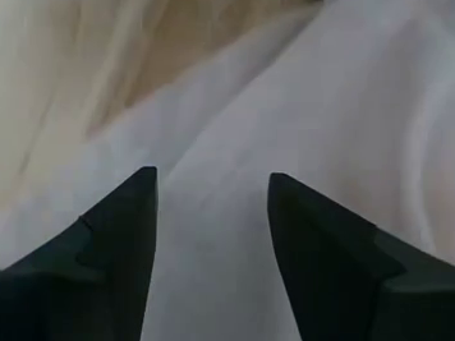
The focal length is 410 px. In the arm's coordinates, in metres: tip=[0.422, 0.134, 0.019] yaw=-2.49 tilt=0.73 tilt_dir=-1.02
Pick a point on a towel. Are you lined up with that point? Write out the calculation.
Towel: at (380, 127)
Where the gripper would land if lowered vertically: (205, 196)
Gap right in the image ≈ 0.060 m
Gap up in the image ≈ 0.024 m
Image right, in the arm's axes = (cos(yaw), sin(yaw)) = (cos(-2.49), sin(-2.49)) = (-0.795, -0.606)
Image up, in the arm's axes = (-sin(yaw), cos(yaw)) = (0.606, -0.795)
Move = gap right × image right + gap up × image up = 0.060 × (-0.795, -0.606) + 0.024 × (0.606, -0.795) = (-0.033, -0.055) m
New position = tip + move = (0.422, 0.134) + (-0.033, -0.055) = (0.389, 0.079) m
Length of the move = √((-0.033)² + (-0.055)²) = 0.064 m
Lined up (within 0.02 m)? 0.064 ≥ 0.02, so no
